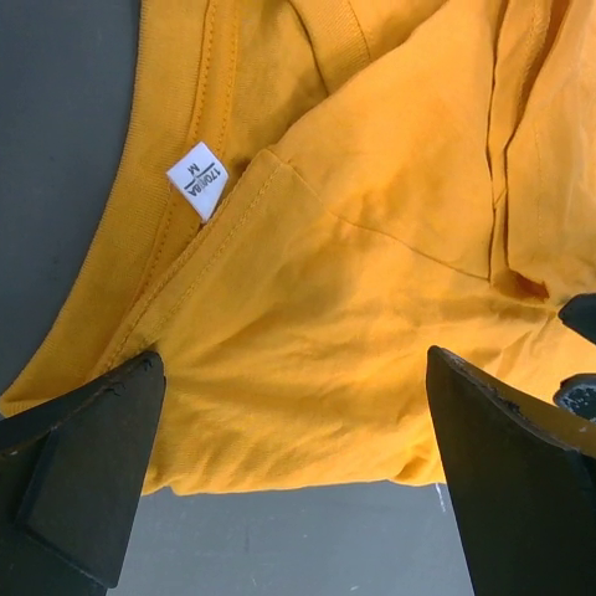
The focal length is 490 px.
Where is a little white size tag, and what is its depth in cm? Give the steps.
Position in the image: (196, 180)
Edge pixels: (183, 156), (218, 200)
Span in pixels = √((218 − 183)² + (200 − 156)²) = 56 px
Actual span ≈ 1.5 cm
Depth = focal length × actual span / span in pixels = 490 × 1.5 / 56 = 13.1 cm
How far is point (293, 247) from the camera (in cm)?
15.4
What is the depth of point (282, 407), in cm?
16.8
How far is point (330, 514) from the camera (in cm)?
20.8
